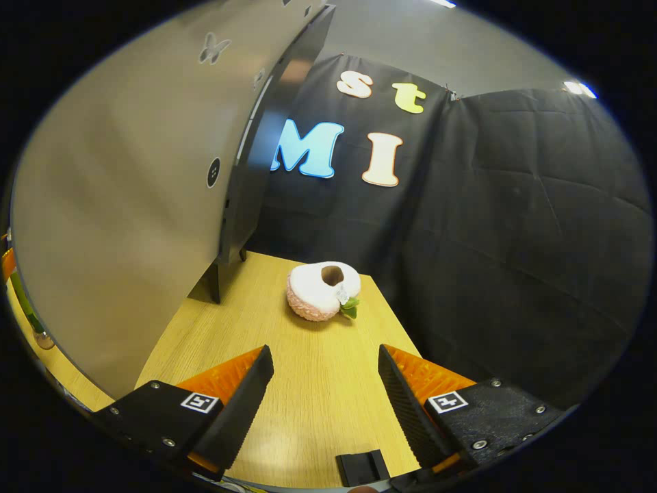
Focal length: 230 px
Estimate the camera's range to the plush toy at 322,291.
(1) 682 millimeters (2) 436 millimeters
-> 2
Estimate the camera's range to the spot at 477,224.
(1) 371 millimeters (2) 671 millimeters (3) 205 millimeters (4) 114 millimeters
-> 2
Estimate the camera's range to the spot at 461,237.
(1) 716 millimeters (2) 483 millimeters
-> 1
